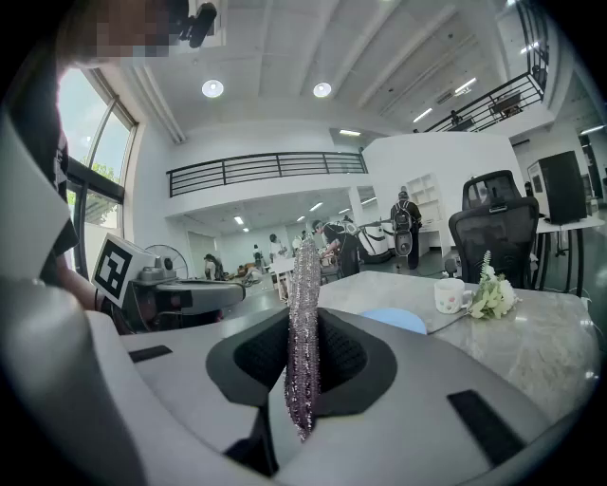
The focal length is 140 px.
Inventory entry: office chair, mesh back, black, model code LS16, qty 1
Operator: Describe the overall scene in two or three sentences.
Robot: A fisheye view shows a bright, high-ceilinged indoor workspace with white walls, a railed upper level and several people in the background. In the foreground, a grey and black gripper holds a long, sparkly item. To the right is a marble-patterned table with a mug and white flowers on it, and a dark office chair stands behind it.
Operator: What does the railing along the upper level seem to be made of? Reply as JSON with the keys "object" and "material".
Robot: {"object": "railing", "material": "metal"}
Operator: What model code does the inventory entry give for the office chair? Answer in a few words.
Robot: LS16
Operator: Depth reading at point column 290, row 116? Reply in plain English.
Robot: Relative to the camera, point column 290, row 116 sits at a depth of 12 ft.
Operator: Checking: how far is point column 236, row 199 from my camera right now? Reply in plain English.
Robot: From the lens, point column 236, row 199 is about 11 ft away.
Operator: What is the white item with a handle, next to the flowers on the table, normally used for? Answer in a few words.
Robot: Holding drinks
